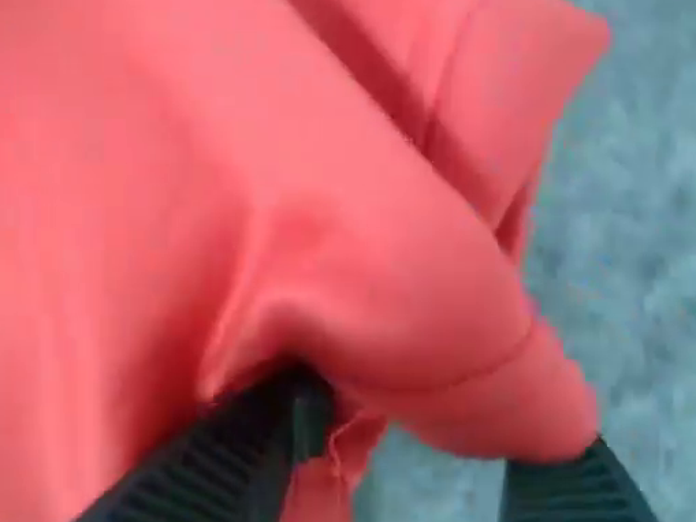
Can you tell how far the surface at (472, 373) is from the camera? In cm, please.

9.6 centimetres.

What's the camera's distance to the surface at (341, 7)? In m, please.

0.105 metres.

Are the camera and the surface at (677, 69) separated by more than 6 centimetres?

Yep.

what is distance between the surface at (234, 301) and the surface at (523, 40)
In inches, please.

2.7 inches.

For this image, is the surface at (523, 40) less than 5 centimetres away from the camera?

Nope.

